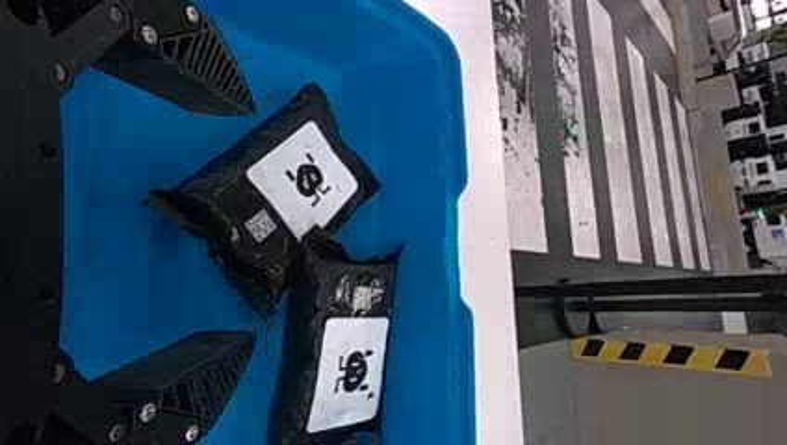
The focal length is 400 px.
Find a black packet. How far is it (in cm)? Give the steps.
Position in the image: (288, 182)
Edges: (211, 253), (336, 126)
Apparent span = sqrt((336 - 211)**2 + (253 - 126)**2) = 178 px
Actual span ~ 11.3 cm
Distance = focal length * actual span / apparent span = 400 * 11.3 / 178 = 25.4 cm
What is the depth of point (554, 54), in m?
2.65
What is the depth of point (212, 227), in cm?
21.1
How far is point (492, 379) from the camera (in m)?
0.40
